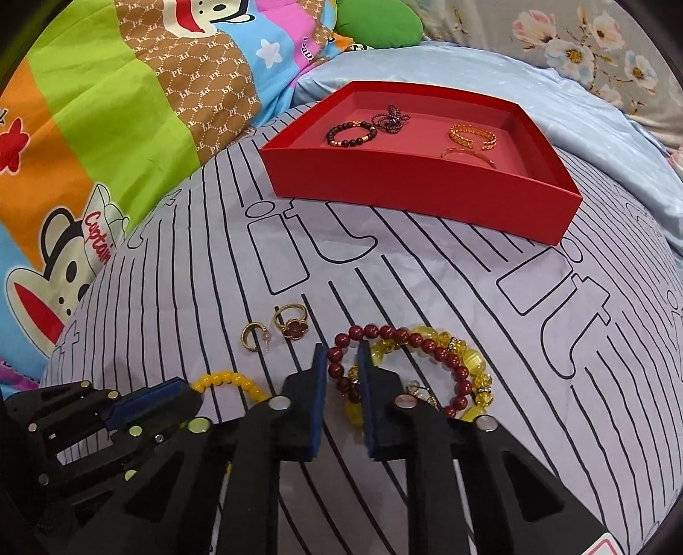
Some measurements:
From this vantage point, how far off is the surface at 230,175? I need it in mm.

Close to 258 mm.

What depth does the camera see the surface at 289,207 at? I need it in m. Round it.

It's roughly 0.21 m from the lens.

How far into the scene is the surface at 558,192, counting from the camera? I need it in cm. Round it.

12 cm, roughly.

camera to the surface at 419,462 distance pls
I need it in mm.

I'd say 54 mm.

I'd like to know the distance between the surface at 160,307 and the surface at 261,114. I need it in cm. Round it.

About 36 cm.

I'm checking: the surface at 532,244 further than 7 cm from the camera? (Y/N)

Y

